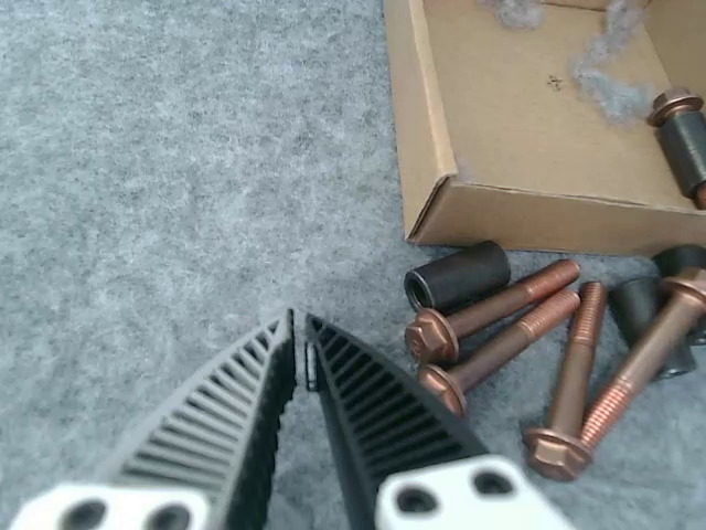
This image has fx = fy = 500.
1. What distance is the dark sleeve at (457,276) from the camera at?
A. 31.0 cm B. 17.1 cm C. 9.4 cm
B
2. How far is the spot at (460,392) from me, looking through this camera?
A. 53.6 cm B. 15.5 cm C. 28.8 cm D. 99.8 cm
B
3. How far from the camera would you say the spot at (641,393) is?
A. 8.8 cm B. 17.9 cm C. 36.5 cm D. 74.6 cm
B
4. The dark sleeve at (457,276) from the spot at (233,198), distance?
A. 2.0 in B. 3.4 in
B
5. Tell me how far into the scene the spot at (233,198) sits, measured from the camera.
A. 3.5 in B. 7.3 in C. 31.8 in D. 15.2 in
B
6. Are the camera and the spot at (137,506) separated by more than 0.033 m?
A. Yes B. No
A
